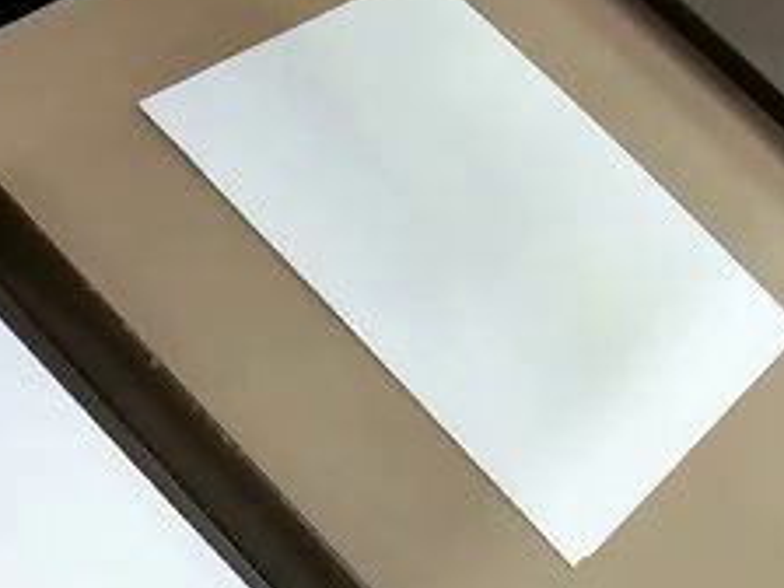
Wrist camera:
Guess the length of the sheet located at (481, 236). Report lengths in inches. Roughly 11.6 inches.
